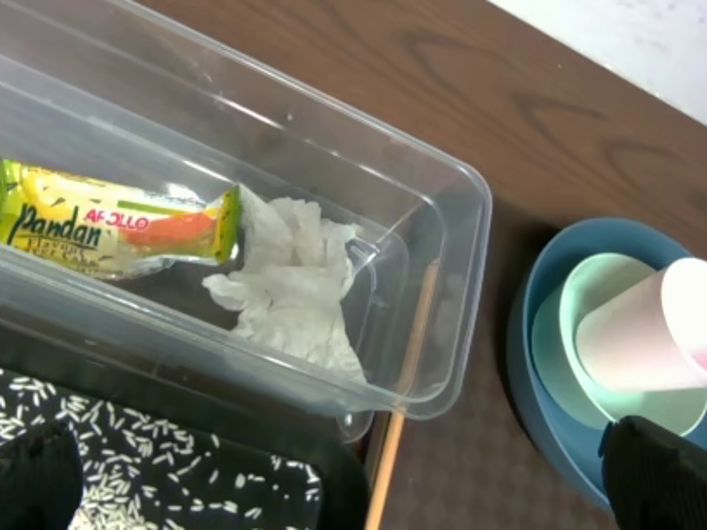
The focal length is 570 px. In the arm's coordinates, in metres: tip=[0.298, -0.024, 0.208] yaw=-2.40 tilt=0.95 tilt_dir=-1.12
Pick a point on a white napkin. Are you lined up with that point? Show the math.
White napkin: pixel (286, 291)
Where the gripper would land, going straight down: (175, 490)
Offset right in the image ≈ 0.039 m
Offset up in the image ≈ 0.094 m
Image right, in the arm's axes = (cos(yaw), sin(yaw)) = (cos(-2.40), sin(-2.40)) = (-0.737, -0.675)
Image up, in the arm's axes = (-sin(yaw), cos(yaw)) = (0.675, -0.737)
Move = offset right × image right + offset up × image up = 0.039 × (-0.737, -0.675) + 0.094 × (0.675, -0.737) = (0.035, -0.096) m
New position = tip + move = (0.298, -0.024) + (0.035, -0.096) = (0.333, -0.120) m
Length of the move = √(0.035² + (-0.096)²) = 0.102 m
Lined up (within 0.02 m)? 0.102 ≥ 0.02, so no
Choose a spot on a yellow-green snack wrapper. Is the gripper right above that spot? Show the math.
Yellow-green snack wrapper: pixel (110, 229)
Where the gripper would land, going straight down: (175, 490)
Offset right in the image ≈ -0.052 m
Offset up in the image ≈ 0.129 m
Image right, in the arm's axes = (cos(yaw), sin(yaw)) = (cos(-2.40), sin(-2.40)) = (-0.737, -0.675)
Image up, in the arm's axes = (-sin(yaw), cos(yaw)) = (0.675, -0.737)
Move = offset right × image right + offset up × image up = -0.052 × (-0.737, -0.675) + 0.129 × (0.675, -0.737) = (0.125, -0.060) m
New position = tip + move = (0.298, -0.024) + (0.125, -0.060) = (0.423, -0.084) m
Length of the move = √(0.125² + (-0.060)²) = 0.139 m
Lined up (within 0.02 m)? 0.139 ≥ 0.02, so no
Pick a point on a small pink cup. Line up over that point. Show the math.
Small pink cup: pixel (671, 338)
Where the gripper would land, going straight down: (175, 490)
Offset right in the image ≈ 0.253 m
Offset up in the image ≈ 0.081 m
Image right, in the arm's axes = (cos(yaw), sin(yaw)) = (cos(-2.40), sin(-2.40)) = (-0.737, -0.675)
Image up, in the arm's axes = (-sin(yaw), cos(yaw)) = (0.675, -0.737)
Move = offset right × image right + offset up × image up = 0.253 × (-0.737, -0.675) + 0.081 × (0.675, -0.737) = (-0.132, -0.230) m
New position = tip + move = (0.298, -0.024) + (-0.132, -0.230) = (0.166, -0.254) m
Length of the move = √((-0.132)² + (-0.230)²) = 0.265 m
Lined up before moving (within 0.02 m)? 0.265 ≥ 0.02, so no
